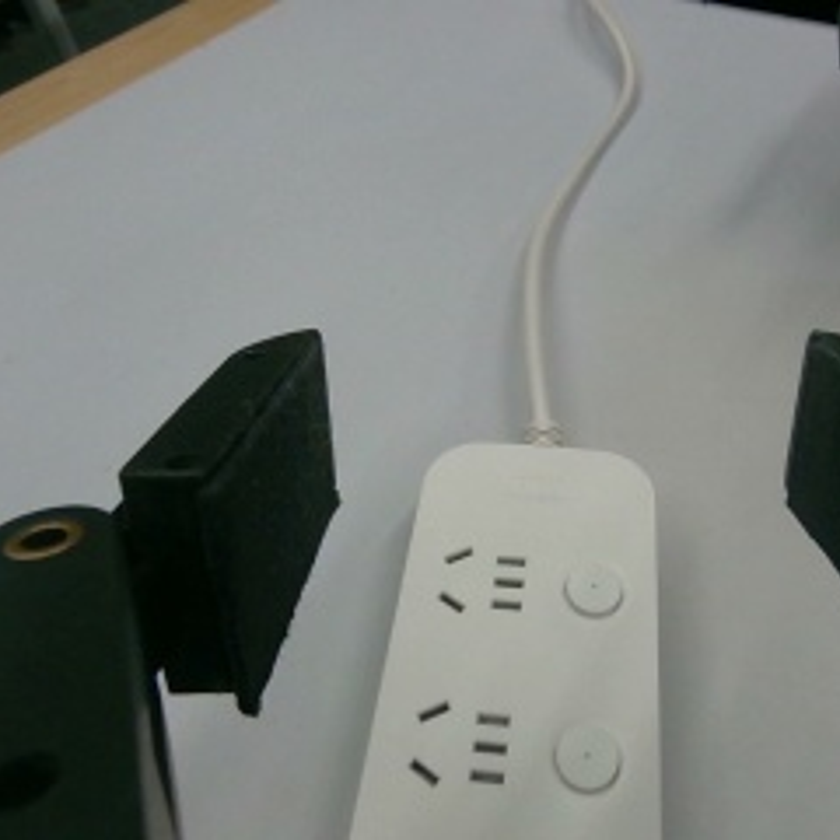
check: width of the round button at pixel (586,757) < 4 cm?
yes

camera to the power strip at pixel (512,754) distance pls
Close to 17.7 cm.

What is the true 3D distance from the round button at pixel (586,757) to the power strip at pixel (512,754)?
~1.7 cm

